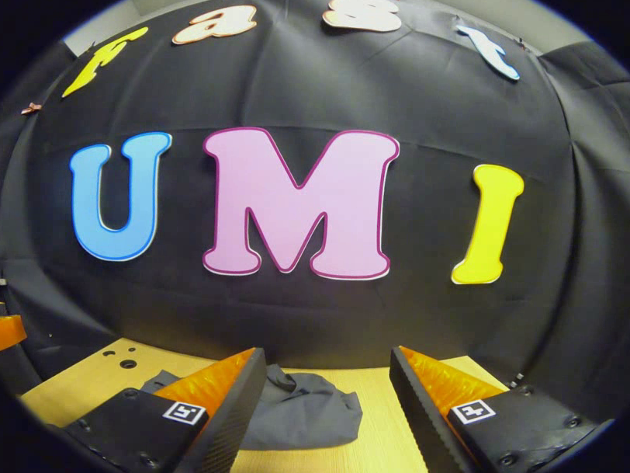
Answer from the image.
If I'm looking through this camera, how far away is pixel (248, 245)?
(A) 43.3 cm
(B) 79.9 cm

A

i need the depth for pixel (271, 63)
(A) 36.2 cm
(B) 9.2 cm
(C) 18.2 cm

A

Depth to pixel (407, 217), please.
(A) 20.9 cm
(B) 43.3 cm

B

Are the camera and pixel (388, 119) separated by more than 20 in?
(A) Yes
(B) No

B

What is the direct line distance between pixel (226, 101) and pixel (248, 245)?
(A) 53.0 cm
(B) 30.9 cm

B

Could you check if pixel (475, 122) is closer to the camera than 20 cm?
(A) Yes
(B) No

B

